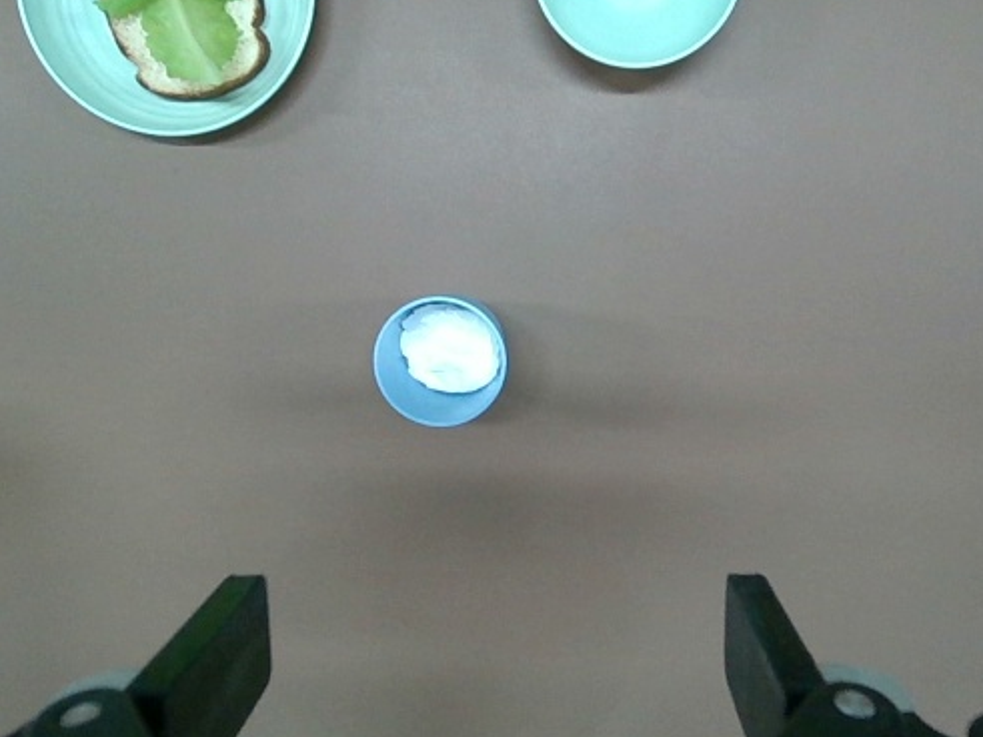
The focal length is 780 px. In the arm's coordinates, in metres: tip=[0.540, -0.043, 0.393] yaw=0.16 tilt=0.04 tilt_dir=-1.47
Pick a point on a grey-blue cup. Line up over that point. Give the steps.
Grey-blue cup: at (433, 409)
Where the gripper would land: (536, 313)
Offset right in the picture ≈ -0.073 m
Offset up in the picture ≈ -0.060 m
Picture right, in the arm's axes = (cos(yaw), sin(yaw)) = (cos(0.16), sin(0.16)) = (0.987, 0.159)
Picture up, in the arm's axes = (-sin(yaw), cos(yaw)) = (-0.159, 0.987)
Move = offset right × picture right + offset up × picture up = -0.073 × (0.987, 0.159) + (-0.060) × (-0.159, 0.987) = (-0.063, -0.071) m
Target = tip + move = (0.540, -0.043) + (-0.063, -0.071) = (0.477, -0.114) m
Length of the move = √((-0.063)² + (-0.071)²) = 0.095 m
Lined up to begin with (within 0.02 m)? 0.095 ≥ 0.02, so no
